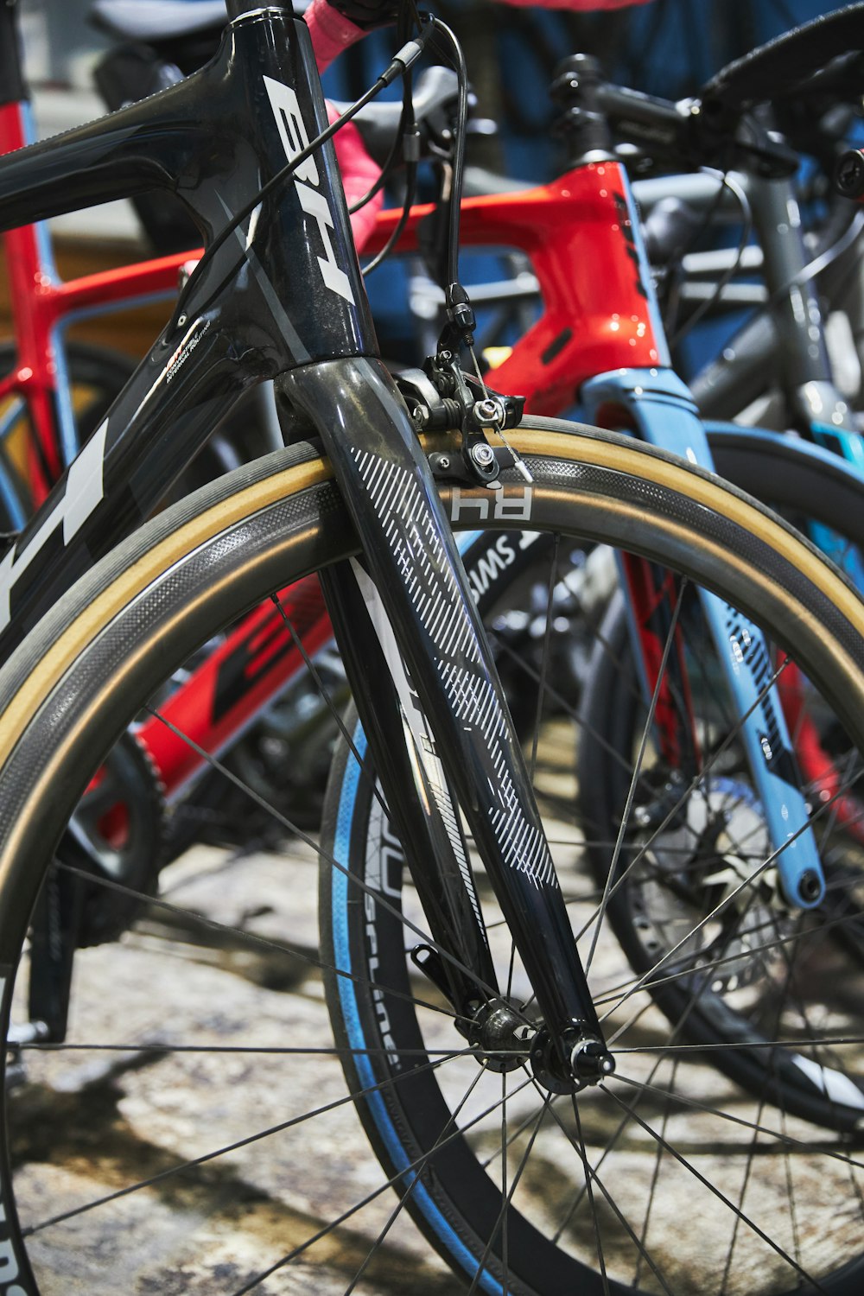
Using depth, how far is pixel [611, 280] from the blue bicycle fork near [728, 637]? The real-world distance between pixel [611, 280] and the blue bicycle fork near [728, 637] is approximately 26.3 centimetres.
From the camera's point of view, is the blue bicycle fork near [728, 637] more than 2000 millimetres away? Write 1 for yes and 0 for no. 0
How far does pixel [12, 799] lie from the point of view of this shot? Pixel [12, 799] appears at a camera distance of 86.7 centimetres.
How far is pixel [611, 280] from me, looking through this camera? The z-distance from the camera to pixel [611, 280] is 124.6 centimetres.
